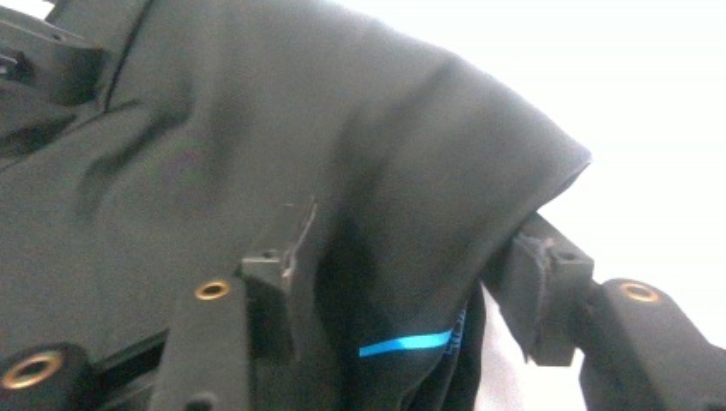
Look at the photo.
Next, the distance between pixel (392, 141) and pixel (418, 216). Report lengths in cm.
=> Measured point to point, pixel (392, 141) and pixel (418, 216) are 2.4 cm apart.
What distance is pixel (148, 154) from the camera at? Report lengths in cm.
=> The picture puts pixel (148, 154) at a depth of 13.9 cm.
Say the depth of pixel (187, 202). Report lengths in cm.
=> Judging by eye, pixel (187, 202) is 12.5 cm from the camera.
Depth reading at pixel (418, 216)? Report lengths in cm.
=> The picture puts pixel (418, 216) at a depth of 9.4 cm.
